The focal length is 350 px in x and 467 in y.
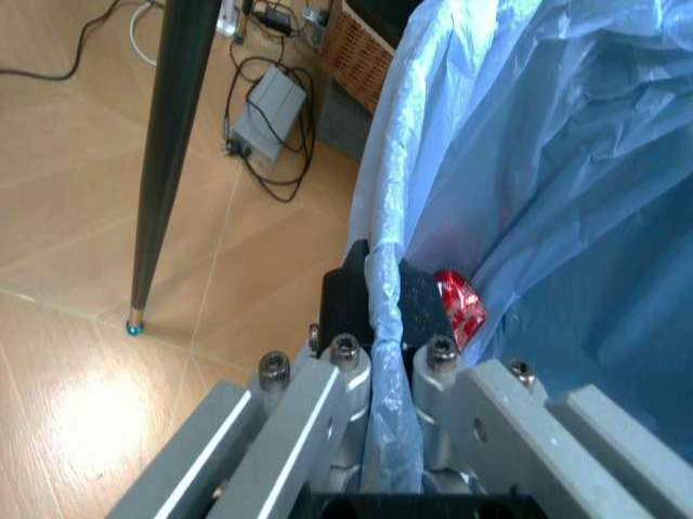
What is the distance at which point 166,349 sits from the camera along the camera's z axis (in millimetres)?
768

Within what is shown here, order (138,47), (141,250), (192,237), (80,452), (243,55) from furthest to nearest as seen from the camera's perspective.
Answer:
(243,55)
(138,47)
(192,237)
(80,452)
(141,250)

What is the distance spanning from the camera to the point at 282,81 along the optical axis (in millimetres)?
1098

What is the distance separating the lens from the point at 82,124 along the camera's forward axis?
2.765 ft

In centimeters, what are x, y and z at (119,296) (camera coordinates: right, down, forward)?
(-49.1, 5.4, 76.1)

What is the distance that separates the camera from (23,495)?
0.600m

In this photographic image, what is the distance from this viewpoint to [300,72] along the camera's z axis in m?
1.201

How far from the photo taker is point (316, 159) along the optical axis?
3.665 feet

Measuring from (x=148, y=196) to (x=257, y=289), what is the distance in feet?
1.445

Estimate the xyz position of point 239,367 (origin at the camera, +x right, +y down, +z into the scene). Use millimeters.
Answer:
(-246, 181, 822)

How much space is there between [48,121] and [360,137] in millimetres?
812

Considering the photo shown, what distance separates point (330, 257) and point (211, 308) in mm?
346

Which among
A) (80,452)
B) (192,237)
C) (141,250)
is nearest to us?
(141,250)

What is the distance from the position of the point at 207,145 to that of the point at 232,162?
2.92 inches

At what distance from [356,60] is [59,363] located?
897 mm

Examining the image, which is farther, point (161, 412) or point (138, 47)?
point (138, 47)

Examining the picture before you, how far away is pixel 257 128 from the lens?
39.78 inches

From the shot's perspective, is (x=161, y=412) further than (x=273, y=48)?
No

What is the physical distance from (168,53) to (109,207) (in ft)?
1.949

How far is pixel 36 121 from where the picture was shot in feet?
2.626

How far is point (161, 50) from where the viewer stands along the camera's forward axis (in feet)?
1.159

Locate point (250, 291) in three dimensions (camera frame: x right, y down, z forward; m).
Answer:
(-0.239, 0.053, 0.892)

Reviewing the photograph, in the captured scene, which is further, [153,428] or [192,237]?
[192,237]
